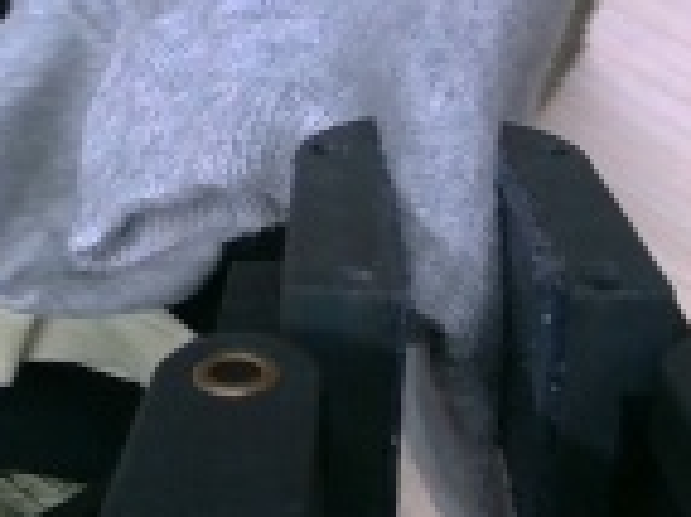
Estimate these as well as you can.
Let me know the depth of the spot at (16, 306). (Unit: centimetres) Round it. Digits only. 24
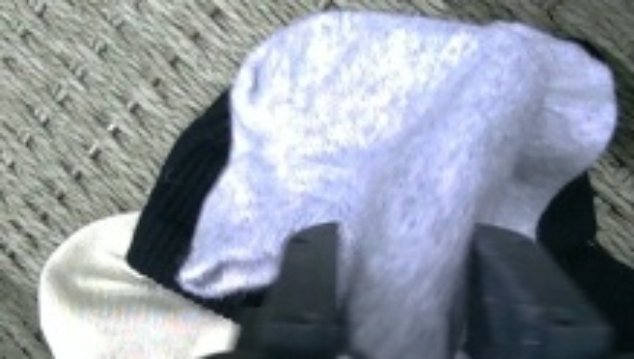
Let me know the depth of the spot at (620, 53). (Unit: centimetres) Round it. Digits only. 18
